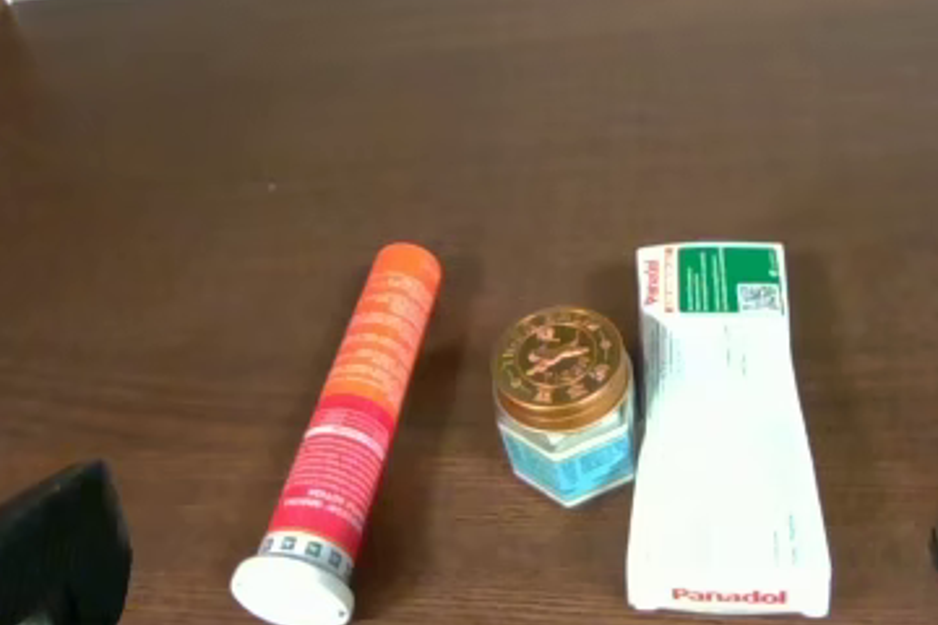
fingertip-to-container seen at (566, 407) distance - 14.2 centimeters.
